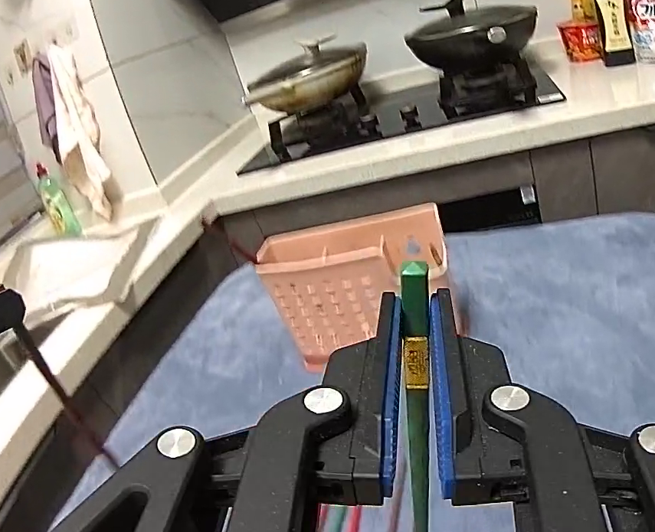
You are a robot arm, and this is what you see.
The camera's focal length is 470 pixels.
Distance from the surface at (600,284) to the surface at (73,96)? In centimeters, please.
Straight line: 113.3 centimeters.
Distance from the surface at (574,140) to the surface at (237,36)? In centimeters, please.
Straight line: 110.8 centimeters.
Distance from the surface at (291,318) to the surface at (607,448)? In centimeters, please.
Straight line: 45.1 centimeters.
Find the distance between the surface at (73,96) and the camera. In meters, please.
About 0.974 meters from the camera.
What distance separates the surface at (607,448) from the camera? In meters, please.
About 0.063 meters.
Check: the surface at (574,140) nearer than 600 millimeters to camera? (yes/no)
no
